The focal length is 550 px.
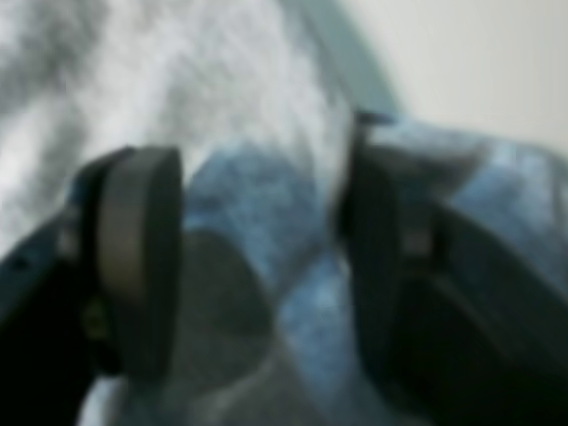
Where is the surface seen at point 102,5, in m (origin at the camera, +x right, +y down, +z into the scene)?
(-0.042, -0.047, 0.124)

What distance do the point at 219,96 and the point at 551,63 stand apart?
7.7 cm

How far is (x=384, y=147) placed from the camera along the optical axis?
11.0 cm

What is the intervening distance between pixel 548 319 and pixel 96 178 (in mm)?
67

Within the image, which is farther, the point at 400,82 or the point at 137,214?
the point at 400,82

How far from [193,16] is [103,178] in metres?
0.052

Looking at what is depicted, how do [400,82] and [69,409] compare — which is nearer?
[69,409]

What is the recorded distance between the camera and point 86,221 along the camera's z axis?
8.2 cm

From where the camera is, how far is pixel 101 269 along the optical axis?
82 mm

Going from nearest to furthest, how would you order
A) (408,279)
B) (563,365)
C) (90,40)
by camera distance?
(563,365), (408,279), (90,40)

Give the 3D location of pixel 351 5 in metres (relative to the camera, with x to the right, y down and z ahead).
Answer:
(0.016, -0.050, 0.135)

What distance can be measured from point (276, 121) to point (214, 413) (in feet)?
0.194

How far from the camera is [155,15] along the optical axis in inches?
4.82

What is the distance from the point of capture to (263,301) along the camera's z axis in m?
0.107

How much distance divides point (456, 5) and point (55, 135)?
0.321 ft

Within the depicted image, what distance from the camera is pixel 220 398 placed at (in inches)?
4.03

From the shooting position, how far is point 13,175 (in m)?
0.114

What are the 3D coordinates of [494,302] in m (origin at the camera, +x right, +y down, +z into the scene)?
(0.027, 0.012, 0.072)

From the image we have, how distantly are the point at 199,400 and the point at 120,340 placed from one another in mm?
24

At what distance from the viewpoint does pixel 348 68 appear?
0.431ft

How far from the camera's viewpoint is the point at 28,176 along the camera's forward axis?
114 millimetres

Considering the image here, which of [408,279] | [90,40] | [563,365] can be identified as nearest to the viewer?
[563,365]
